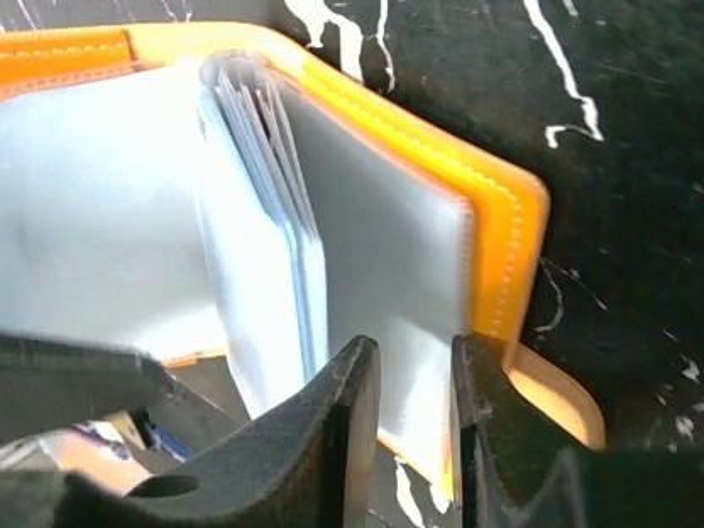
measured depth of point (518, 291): 0.132m
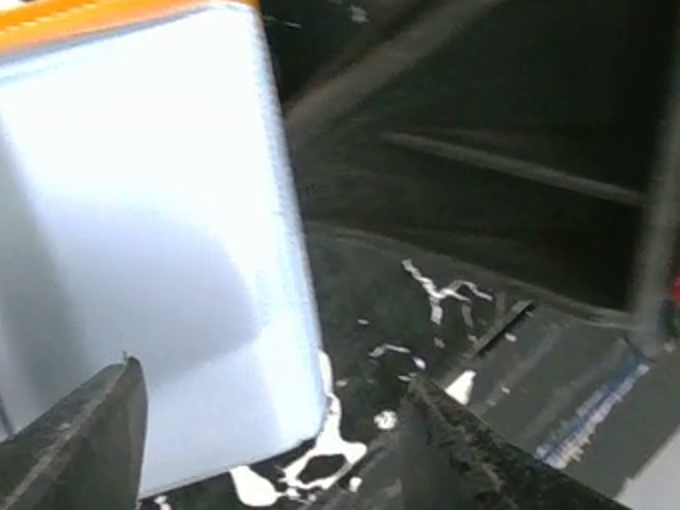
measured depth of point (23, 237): 0.154m
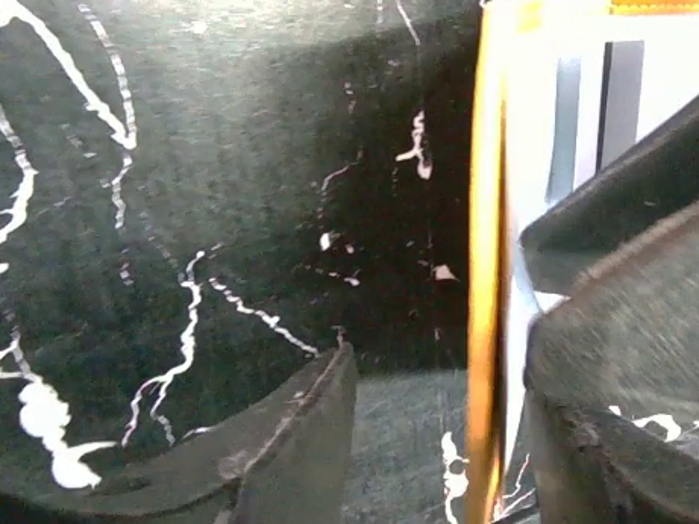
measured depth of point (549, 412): 0.113m
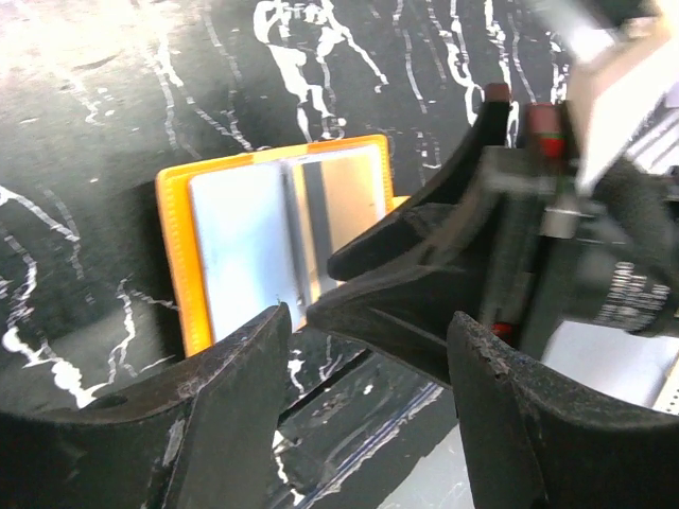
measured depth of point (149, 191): 0.218m
